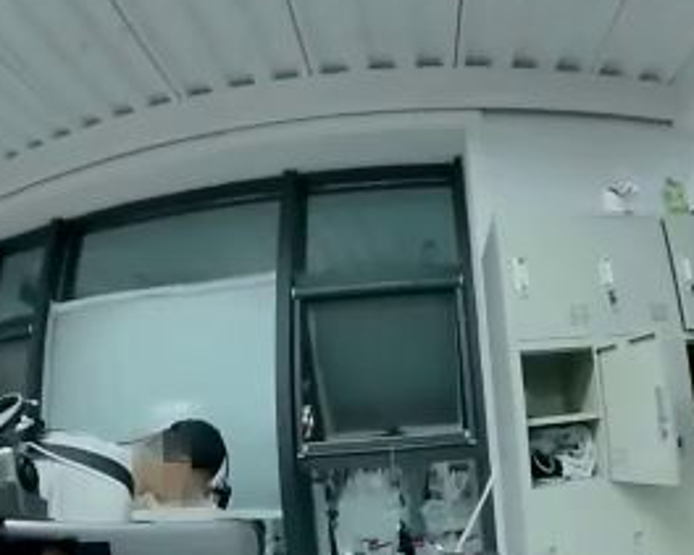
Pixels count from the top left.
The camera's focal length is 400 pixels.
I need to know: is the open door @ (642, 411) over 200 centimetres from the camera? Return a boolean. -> false
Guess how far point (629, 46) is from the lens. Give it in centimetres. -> 160.5 centimetres
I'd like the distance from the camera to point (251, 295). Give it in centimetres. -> 219.0 centimetres
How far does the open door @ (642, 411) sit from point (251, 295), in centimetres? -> 189.7 centimetres
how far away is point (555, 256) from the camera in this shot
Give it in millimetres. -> 1159 millimetres
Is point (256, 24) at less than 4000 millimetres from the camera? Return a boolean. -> true
